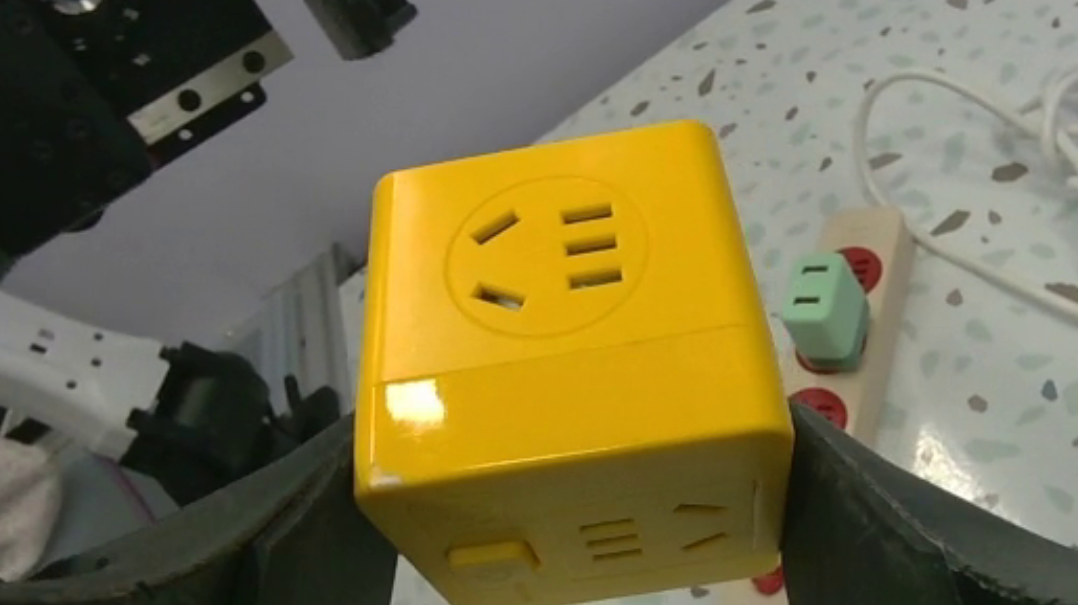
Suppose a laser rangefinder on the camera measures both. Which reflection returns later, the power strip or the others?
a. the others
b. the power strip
b
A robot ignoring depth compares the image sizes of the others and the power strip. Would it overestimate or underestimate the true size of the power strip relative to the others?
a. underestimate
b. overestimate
a
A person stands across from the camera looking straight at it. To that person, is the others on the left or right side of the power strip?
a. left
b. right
b
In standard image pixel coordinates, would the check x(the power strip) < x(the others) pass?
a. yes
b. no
b
